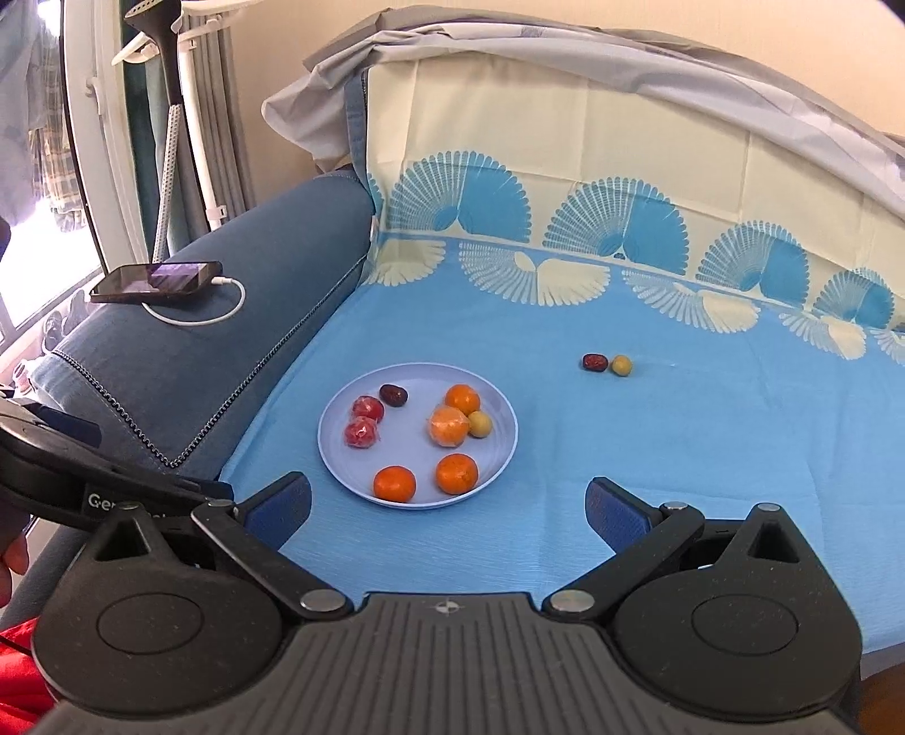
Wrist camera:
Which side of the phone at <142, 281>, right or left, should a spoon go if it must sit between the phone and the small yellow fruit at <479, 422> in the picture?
right
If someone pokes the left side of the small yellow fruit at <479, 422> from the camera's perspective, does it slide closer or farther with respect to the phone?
farther
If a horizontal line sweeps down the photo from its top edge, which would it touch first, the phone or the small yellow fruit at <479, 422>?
the phone
